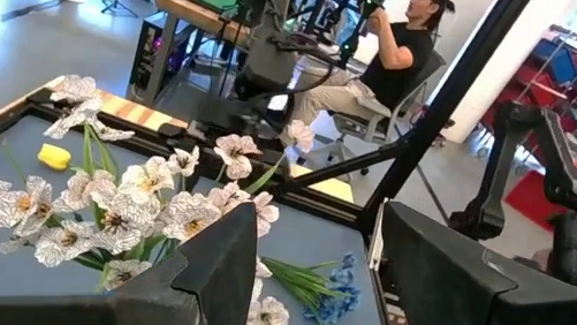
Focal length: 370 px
distance the point at (x=431, y=108) to the point at (x=219, y=84) (metres) ... 2.4
depth difference (the point at (x=571, y=35) farther than the point at (x=219, y=84)) (metres) ... 0.8
depth reading for the point at (x=414, y=83) (metres) ... 2.2
the point at (x=282, y=85) observed depth (metres) ... 0.5
the point at (x=38, y=46)–the point at (x=282, y=85) distance (metres) ... 2.7
the point at (x=38, y=46) range from camera (metres) ... 2.5
